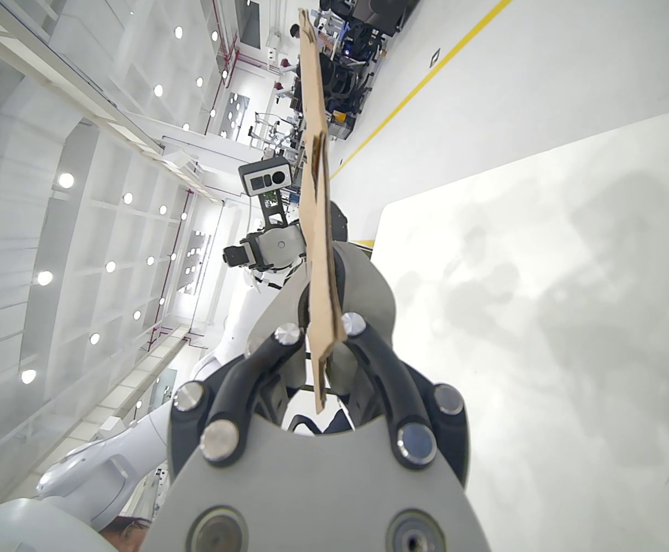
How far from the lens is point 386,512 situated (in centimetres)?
4.9

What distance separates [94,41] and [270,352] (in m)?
5.220

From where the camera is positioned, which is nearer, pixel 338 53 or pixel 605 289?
pixel 605 289

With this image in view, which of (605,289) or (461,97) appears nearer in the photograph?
(605,289)

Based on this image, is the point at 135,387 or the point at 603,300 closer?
the point at 603,300

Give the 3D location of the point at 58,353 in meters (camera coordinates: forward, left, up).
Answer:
(4.014, 4.668, -1.338)

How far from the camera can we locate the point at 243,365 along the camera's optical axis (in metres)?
0.077

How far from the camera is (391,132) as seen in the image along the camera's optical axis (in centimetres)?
246.5

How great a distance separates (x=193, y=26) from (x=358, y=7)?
4.939 metres

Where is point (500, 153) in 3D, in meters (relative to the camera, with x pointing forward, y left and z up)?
(1.166, -0.795, 0.585)

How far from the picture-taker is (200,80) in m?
5.737

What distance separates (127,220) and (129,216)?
8.4cm

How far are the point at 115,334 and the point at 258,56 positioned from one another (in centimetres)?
770.6

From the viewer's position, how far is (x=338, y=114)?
339.8cm

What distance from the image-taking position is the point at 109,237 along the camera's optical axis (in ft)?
15.315

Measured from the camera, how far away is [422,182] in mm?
1765

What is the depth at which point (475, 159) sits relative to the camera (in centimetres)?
132.4

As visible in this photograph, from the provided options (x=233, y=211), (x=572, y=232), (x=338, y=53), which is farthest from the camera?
(x=233, y=211)

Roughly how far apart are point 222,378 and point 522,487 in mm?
361

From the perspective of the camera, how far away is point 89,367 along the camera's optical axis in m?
4.848

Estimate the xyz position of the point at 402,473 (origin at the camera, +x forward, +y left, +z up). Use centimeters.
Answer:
(5.4, -1.4, -4.1)

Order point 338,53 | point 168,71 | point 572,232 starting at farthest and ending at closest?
point 168,71
point 338,53
point 572,232

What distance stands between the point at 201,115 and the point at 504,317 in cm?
791.5
